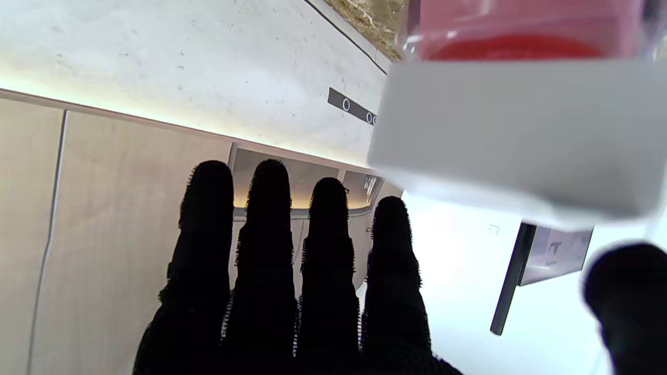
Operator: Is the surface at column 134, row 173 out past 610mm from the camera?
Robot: no
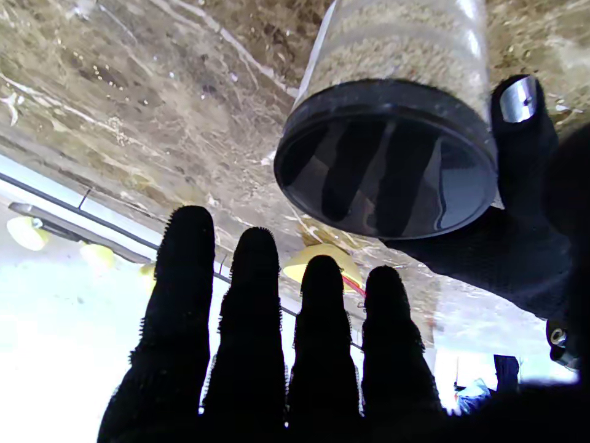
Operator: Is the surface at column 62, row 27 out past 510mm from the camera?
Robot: no
